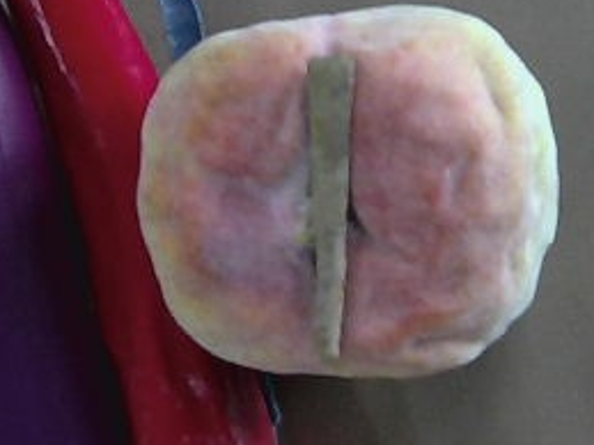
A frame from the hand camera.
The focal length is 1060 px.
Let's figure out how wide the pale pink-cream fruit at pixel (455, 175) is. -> about 7.4 centimeters
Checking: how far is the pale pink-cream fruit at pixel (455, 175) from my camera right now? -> about 17.2 centimeters
